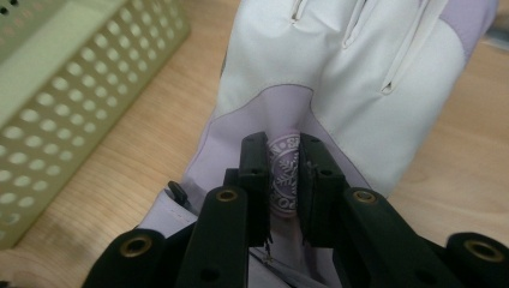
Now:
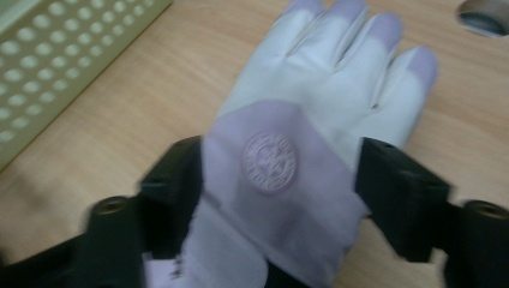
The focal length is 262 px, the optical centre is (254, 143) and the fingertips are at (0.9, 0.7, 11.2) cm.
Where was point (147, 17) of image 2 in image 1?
[167, 49]
